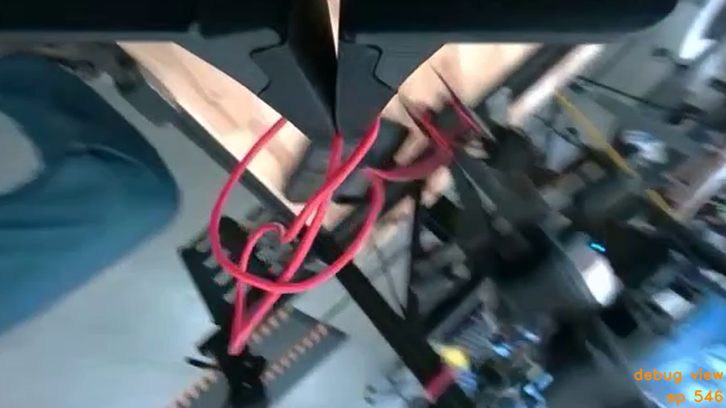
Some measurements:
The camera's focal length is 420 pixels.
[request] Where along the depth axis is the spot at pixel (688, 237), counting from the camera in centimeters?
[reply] 100 cm.
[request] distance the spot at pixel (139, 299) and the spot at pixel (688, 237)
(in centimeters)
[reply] 183 cm.
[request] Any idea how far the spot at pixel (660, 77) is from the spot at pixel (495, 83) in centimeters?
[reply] 349 cm.
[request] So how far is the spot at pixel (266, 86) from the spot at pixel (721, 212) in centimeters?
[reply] 429 cm.
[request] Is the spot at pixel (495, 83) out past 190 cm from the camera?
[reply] No.
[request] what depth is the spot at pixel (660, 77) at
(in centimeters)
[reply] 339 cm.
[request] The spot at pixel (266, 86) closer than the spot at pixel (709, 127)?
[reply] Yes.
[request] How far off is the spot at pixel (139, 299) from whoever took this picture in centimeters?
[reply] 168 cm.
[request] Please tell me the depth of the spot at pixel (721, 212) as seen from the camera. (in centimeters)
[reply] 325 cm.
